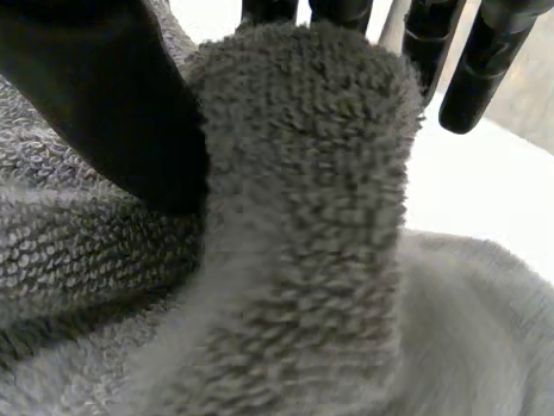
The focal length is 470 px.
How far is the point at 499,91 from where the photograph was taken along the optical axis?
641 mm

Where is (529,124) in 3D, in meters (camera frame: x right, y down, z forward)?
(0.324, -0.107, 0.604)

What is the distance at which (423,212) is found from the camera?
15.37 inches

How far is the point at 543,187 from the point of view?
1.565ft

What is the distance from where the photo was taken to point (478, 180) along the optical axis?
0.459 metres

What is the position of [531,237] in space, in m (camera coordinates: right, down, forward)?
(0.211, 0.025, 0.386)

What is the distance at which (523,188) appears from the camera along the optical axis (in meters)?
0.464

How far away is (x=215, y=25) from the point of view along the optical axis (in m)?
0.765

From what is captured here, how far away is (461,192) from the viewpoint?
43.2 centimetres

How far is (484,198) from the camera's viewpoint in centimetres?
42.9

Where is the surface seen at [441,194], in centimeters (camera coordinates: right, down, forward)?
(14.7, -1.2, 42.0)

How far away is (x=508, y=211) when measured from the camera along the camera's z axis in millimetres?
417
